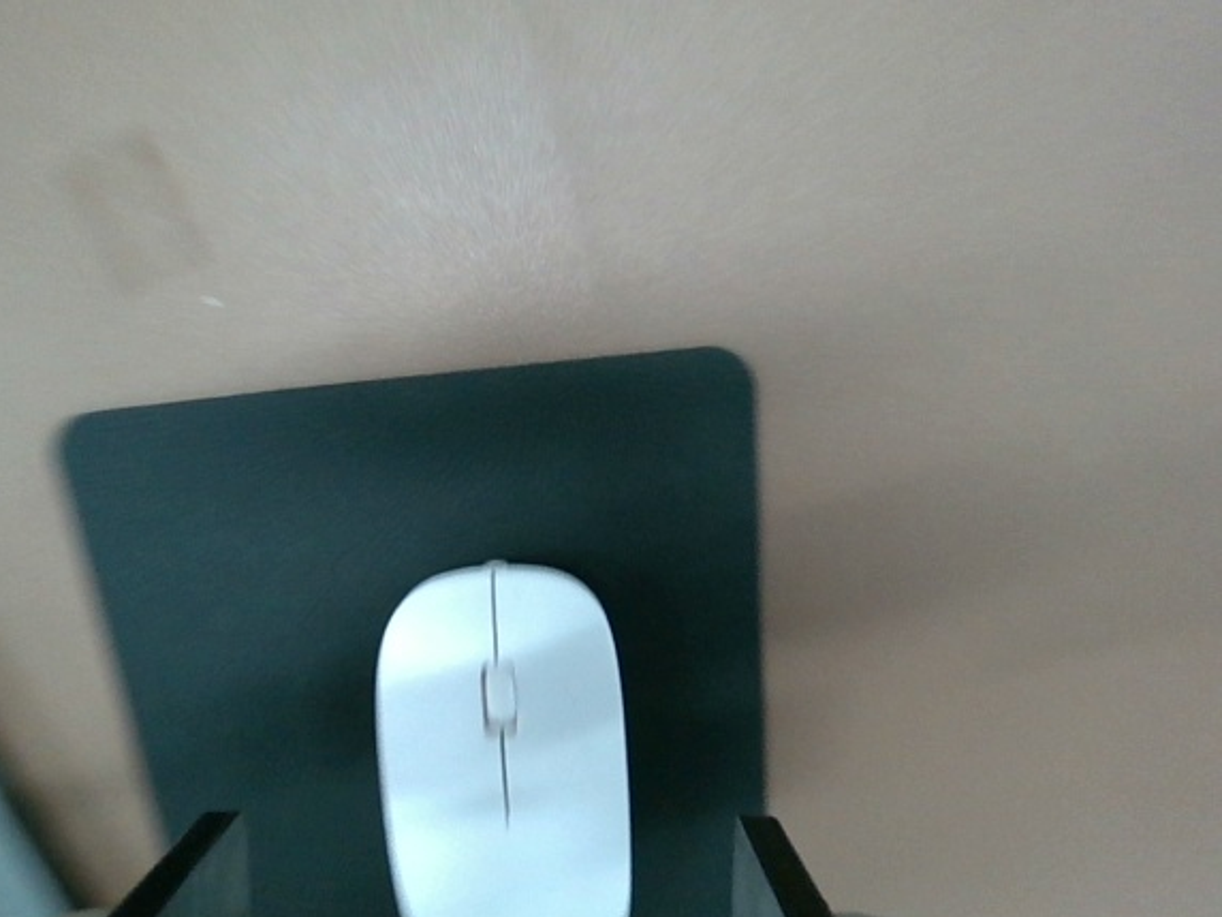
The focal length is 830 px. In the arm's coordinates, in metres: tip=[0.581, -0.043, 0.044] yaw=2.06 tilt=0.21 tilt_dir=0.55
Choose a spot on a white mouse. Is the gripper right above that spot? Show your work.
White mouse: at (503, 759)
Spot straight below the gripper: (498, 754)
Error right in the image ≈ 0.001 m
Error up in the image ≈ -0.002 m
Image right, in the arm's axes = (cos(yaw), sin(yaw)) = (cos(2.06), sin(2.06)) = (-0.470, 0.883)
Image up, in the arm's axes = (-sin(yaw), cos(yaw)) = (-0.883, -0.470)
Move = error right × image right + error up × image up = 0.001 × (-0.470, 0.883) + (-0.002) × (-0.883, -0.470) = (0.001, 0.002) m
Target = tip + move = (0.581, -0.043) + (0.001, 0.002) = (0.582, -0.041) m
Distance to move = √(0.001² + 0.002²) = 0.002 m
Lined up (within 0.02 m)? 0.002 < 0.02, so yes
